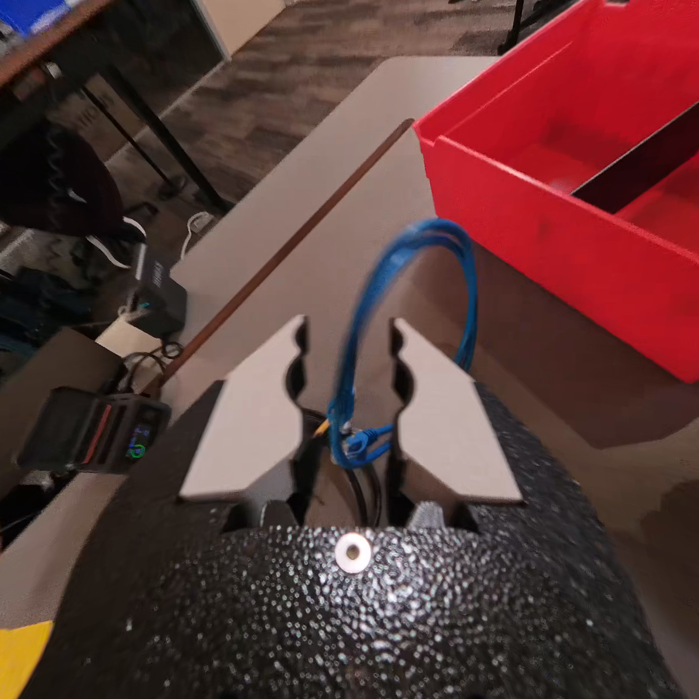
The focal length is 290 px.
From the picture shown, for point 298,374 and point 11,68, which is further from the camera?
point 11,68

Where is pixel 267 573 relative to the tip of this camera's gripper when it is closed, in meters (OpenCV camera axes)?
(-0.013, 0.051, -0.105)

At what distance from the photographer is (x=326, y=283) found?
13.81 inches

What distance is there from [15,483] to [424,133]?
0.644 meters

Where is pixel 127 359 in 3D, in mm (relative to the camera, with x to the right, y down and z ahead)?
(-302, 13, 398)

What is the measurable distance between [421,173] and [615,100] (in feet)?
0.639

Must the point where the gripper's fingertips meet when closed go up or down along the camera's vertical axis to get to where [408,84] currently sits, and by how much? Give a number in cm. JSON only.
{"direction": "up", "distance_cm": 42.3}

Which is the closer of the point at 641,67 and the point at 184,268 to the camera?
the point at 641,67

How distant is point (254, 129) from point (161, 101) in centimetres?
155.0

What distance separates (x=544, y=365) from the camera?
0.240m

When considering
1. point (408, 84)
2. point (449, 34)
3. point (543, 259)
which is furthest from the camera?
point (449, 34)

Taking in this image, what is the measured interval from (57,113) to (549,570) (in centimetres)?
400.1

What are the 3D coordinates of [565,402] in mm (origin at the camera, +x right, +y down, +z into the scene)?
(165, 41, 224)

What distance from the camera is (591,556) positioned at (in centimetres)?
5.3

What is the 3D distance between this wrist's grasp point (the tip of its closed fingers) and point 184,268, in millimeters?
411

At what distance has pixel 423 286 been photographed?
30.8 centimetres

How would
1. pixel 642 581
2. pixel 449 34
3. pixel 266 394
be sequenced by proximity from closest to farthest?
pixel 266 394
pixel 642 581
pixel 449 34

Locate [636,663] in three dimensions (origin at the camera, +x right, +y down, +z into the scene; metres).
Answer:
(0.041, 0.045, 0.042)

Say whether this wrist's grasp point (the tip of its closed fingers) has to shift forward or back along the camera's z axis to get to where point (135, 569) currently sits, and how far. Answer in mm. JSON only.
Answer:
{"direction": "back", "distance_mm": 101}

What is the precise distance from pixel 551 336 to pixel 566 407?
0.199 feet

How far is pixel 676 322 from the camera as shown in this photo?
0.581 ft

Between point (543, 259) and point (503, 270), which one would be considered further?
point (503, 270)

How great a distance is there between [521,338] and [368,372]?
5.46 inches

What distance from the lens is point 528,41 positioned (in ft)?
0.863

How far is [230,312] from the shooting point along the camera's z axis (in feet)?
1.247

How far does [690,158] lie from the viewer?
26.9 cm

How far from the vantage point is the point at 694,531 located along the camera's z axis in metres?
0.175
